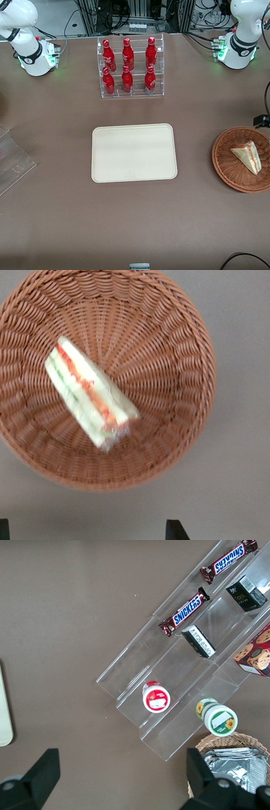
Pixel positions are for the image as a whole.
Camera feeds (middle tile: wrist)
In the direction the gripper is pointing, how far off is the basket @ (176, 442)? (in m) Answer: 0.209 metres
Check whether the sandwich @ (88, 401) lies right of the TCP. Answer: no
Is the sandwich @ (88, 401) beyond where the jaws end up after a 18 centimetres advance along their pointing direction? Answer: no
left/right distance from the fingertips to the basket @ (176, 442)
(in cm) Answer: right: 10.6 centimetres
